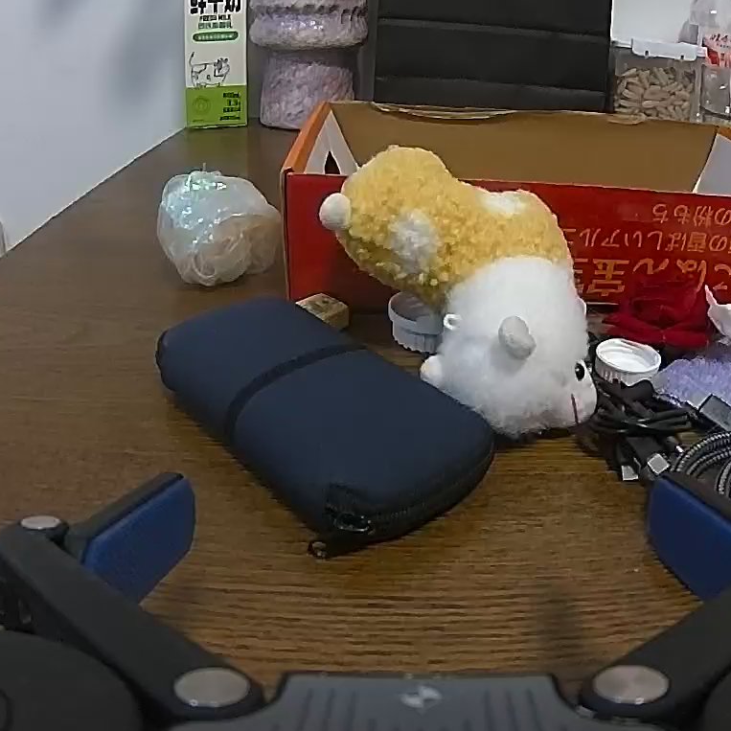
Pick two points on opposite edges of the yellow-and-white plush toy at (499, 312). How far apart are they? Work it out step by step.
Actual span: about 13.6 cm
Edge pixels: (391, 147), (573, 425)
Span in pixels = sqrt((573 - 391)^2 + (425 - 147)^2) = 332 px
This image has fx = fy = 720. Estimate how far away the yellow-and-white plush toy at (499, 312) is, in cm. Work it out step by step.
Distance from the camera = focal length * actual span / span in pixels = 720 * 13.6 / 332 = 29.5 cm
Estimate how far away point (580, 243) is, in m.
0.353
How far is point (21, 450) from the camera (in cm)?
24.7
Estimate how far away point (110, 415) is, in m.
0.273
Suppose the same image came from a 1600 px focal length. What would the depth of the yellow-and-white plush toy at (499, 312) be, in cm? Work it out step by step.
Distance from the camera = focal length * actual span / span in pixels = 1600 * 13.6 / 332 = 65.5 cm
